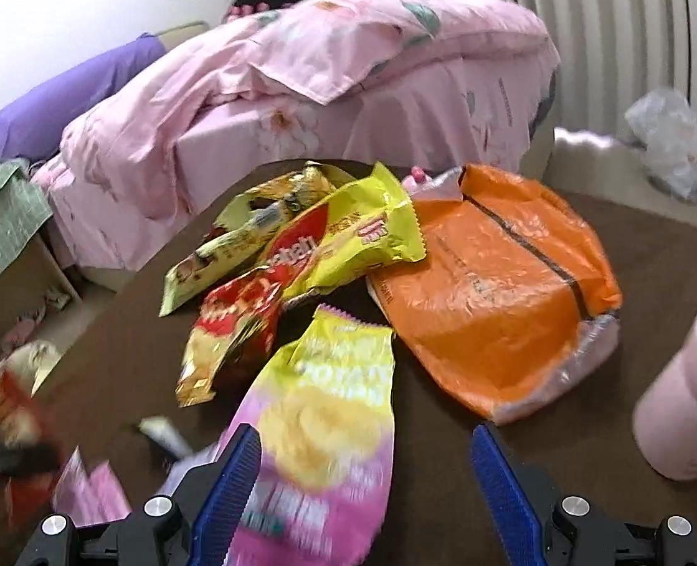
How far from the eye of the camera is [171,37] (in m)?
1.881

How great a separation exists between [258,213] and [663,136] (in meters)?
1.584

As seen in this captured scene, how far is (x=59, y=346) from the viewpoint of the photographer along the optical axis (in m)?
1.286

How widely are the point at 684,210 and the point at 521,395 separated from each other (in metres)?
1.532

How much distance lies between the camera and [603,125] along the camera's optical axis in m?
1.546

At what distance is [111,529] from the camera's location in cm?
6.1

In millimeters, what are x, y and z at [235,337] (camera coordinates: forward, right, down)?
(175, -53, 25)

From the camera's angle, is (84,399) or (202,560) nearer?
(202,560)

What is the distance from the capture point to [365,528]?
11.1 cm

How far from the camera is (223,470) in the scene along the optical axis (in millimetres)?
84

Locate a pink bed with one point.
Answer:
(301,101)

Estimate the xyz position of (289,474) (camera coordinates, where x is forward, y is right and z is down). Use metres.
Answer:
(0.122, -0.021, 0.066)

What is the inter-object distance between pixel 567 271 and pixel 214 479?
0.165 meters

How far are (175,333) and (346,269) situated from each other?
0.124 metres

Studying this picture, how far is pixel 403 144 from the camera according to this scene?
394mm

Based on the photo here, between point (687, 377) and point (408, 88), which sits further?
point (408, 88)

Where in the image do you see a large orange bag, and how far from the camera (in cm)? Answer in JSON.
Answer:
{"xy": [497, 294], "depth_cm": 17.0}

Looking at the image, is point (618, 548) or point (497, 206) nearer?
point (618, 548)

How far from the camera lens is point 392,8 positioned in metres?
0.354
